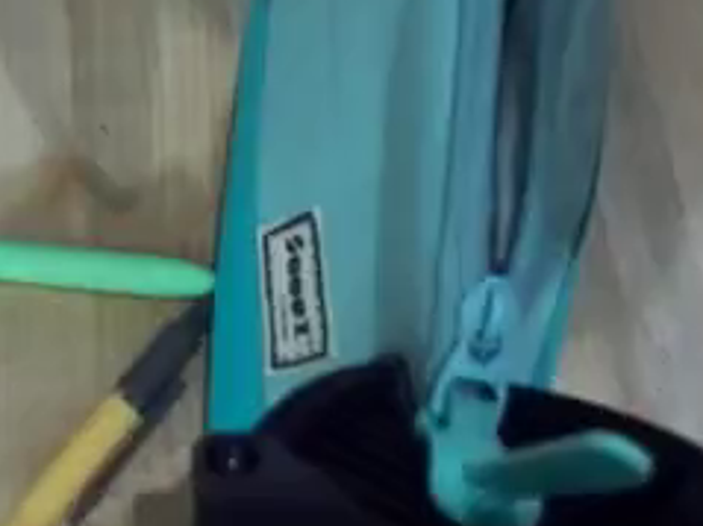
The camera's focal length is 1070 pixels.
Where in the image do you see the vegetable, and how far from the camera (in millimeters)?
No vegetable in this image.

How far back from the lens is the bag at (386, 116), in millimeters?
207 millimeters.

